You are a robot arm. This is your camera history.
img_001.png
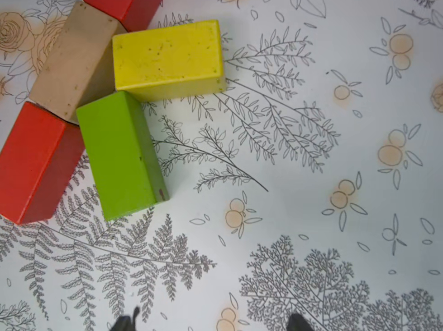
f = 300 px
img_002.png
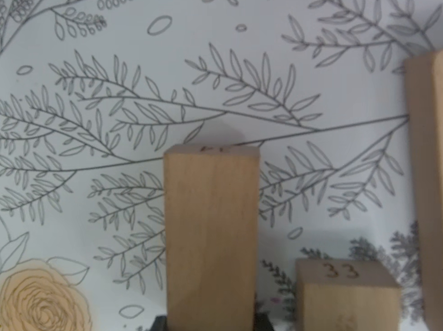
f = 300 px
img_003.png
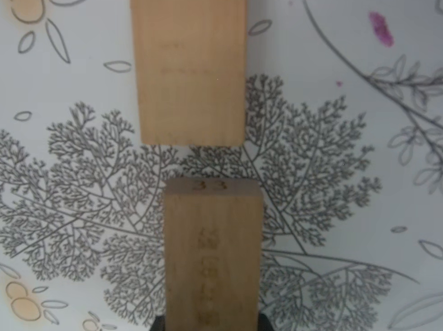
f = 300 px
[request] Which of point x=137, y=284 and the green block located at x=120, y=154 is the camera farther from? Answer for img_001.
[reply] point x=137, y=284
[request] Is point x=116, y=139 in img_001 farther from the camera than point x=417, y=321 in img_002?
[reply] yes
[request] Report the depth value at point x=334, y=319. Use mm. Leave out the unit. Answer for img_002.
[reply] 85
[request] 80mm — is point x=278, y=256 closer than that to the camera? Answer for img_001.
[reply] no
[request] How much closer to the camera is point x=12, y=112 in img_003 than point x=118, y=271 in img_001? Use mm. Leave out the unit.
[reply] 100
